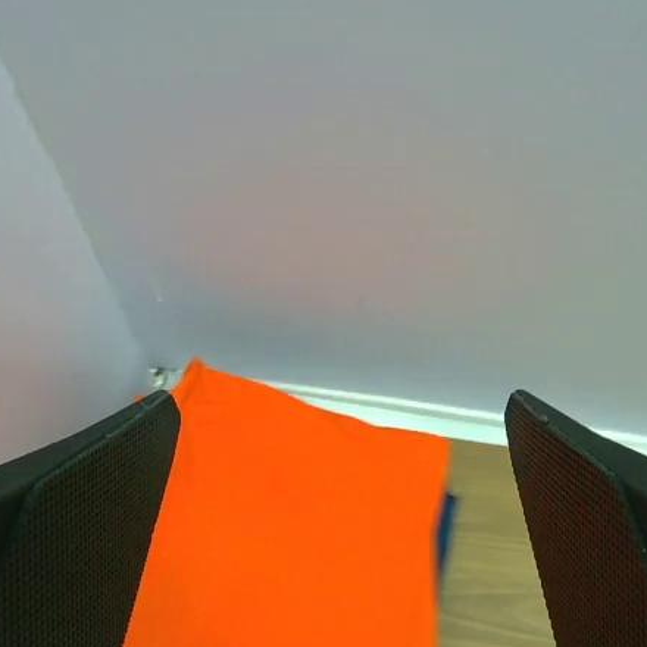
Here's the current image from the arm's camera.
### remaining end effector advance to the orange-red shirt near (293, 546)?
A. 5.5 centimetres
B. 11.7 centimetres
A

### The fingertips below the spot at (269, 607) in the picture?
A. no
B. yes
A

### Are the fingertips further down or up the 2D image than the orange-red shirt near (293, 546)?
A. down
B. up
B

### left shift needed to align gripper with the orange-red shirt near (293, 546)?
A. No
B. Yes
B

